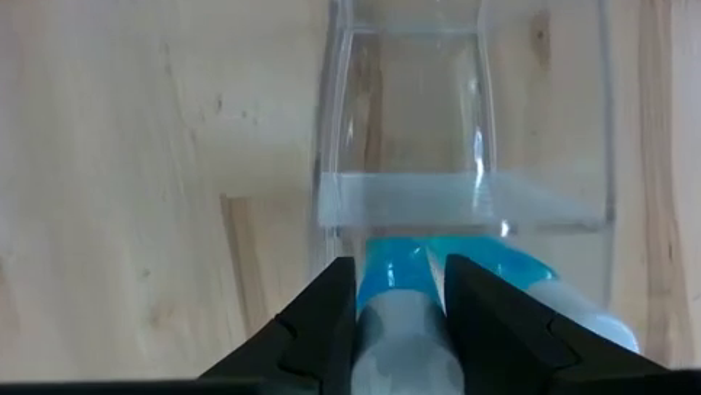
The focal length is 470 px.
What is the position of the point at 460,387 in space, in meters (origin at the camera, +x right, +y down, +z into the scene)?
(0.020, 0.035, 0.087)

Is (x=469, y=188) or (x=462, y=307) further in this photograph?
(x=469, y=188)

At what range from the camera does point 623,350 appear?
0.06 metres

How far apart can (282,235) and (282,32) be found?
7.5cm

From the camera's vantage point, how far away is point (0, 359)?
0.19 metres

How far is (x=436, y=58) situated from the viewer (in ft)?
0.57

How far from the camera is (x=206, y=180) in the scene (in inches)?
7.09

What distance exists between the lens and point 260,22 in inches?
6.68

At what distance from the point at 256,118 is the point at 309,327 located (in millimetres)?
119

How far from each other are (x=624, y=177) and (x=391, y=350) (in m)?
0.14

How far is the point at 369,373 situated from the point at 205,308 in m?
0.12

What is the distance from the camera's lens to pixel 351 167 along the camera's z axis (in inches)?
7.06

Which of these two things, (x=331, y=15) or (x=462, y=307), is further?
(x=331, y=15)

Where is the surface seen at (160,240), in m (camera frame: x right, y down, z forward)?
(-0.073, 0.017, 0.184)

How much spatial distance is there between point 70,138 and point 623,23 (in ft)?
0.68

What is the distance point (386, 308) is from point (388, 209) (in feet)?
0.30

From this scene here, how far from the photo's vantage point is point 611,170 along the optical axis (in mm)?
181

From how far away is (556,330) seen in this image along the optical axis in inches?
2.69

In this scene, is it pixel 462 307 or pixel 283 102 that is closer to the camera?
pixel 462 307

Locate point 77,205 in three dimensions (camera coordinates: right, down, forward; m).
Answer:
(-0.104, 0.003, 0.181)

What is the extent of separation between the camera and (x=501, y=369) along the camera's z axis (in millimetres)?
72
